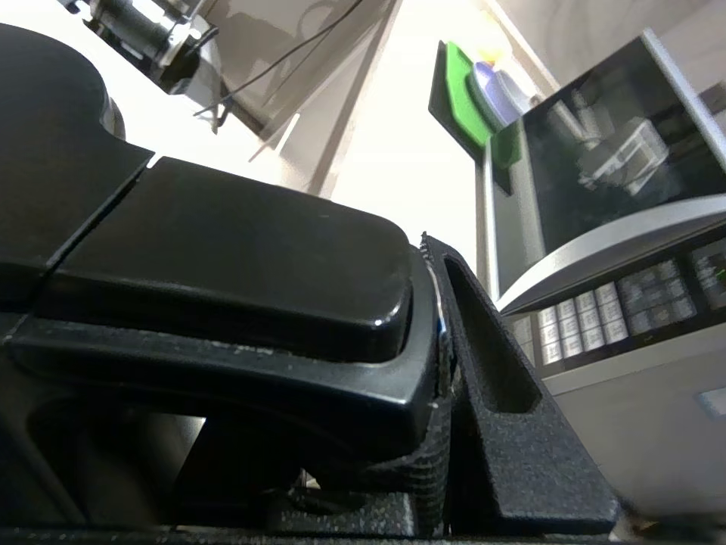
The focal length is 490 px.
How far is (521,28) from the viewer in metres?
1.327

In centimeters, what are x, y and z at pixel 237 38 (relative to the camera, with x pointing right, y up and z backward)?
(-37.8, 69.9, -145.5)

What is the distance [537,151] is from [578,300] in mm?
279

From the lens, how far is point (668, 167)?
0.497m

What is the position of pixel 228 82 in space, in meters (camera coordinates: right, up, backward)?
(-0.380, 0.534, -1.363)

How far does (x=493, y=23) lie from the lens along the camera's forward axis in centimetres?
131.8

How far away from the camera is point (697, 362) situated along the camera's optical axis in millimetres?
416

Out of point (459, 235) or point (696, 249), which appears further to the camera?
point (459, 235)

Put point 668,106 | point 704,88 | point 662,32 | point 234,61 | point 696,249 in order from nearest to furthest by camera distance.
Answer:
point 696,249 < point 668,106 < point 704,88 < point 662,32 < point 234,61

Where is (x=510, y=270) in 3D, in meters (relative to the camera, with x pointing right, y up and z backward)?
(0.171, 0.002, -0.582)

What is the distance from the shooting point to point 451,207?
68.5 centimetres

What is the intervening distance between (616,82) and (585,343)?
1.240 feet

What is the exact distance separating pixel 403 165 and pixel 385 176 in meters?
0.056

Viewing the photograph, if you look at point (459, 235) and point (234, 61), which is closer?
point (459, 235)

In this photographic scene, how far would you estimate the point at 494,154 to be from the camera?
2.547 feet

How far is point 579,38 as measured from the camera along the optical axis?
1323 mm

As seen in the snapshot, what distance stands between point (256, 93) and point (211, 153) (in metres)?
1.247

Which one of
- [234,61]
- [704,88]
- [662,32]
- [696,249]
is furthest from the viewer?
[234,61]

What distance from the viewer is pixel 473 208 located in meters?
0.731

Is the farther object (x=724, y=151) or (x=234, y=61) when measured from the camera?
(x=234, y=61)

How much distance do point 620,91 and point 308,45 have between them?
1017mm

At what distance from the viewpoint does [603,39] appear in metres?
1.315

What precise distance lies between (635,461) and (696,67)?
3.181 ft
